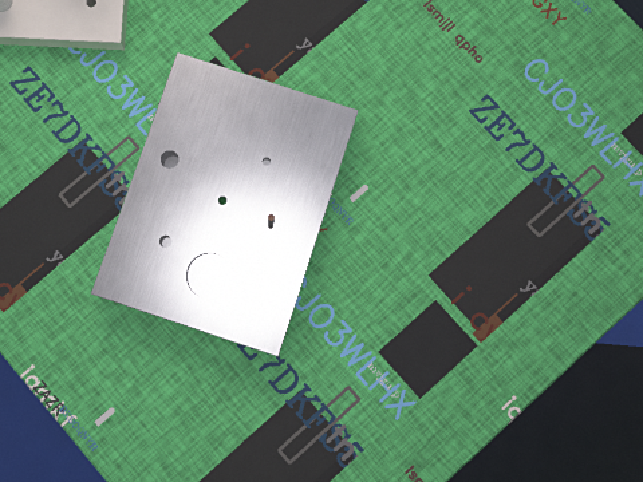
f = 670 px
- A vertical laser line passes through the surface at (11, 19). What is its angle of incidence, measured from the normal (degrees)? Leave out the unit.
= 0
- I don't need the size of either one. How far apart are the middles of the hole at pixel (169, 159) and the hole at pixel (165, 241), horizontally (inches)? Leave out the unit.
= 2.5
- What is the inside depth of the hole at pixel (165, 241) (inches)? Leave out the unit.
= 0.6
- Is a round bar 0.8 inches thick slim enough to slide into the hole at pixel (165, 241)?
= no
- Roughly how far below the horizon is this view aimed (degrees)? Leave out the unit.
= 82
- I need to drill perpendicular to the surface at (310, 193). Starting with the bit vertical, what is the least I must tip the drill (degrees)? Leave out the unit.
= 0
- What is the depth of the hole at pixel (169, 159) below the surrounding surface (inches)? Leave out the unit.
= 0.8
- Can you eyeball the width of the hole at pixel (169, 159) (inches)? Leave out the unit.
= 0.6
